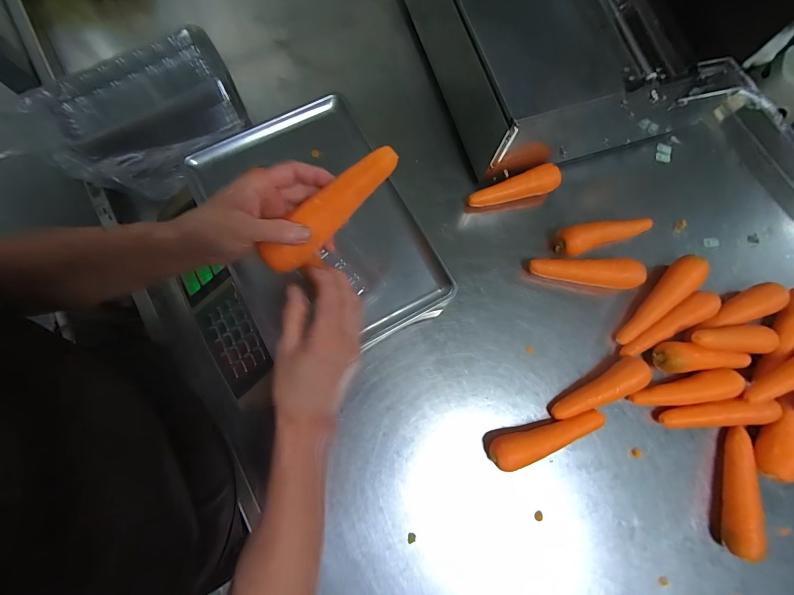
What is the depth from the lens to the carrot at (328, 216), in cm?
31.8
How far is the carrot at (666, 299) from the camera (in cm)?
54.6
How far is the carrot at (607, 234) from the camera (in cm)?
57.2
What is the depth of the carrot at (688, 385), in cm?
52.6
